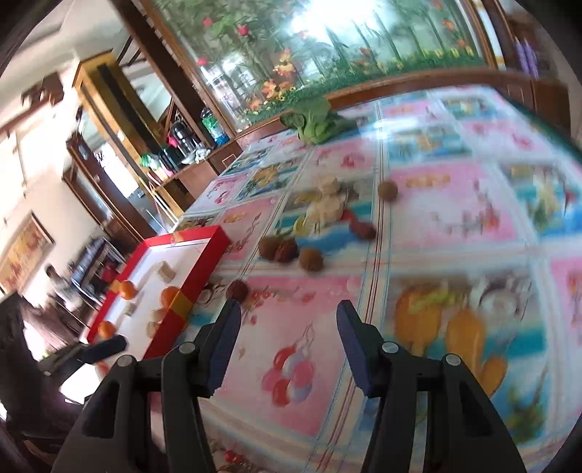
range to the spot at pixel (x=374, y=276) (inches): 6
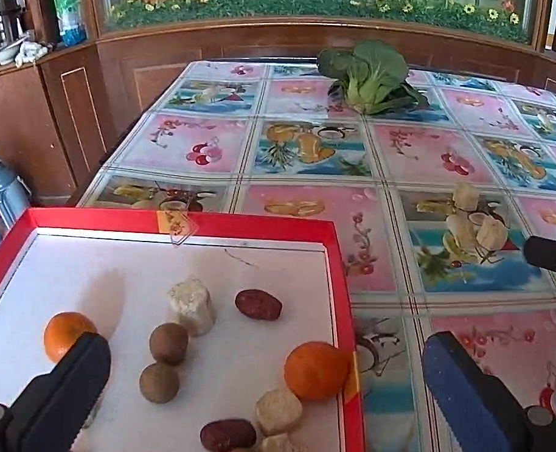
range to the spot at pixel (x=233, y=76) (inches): 23
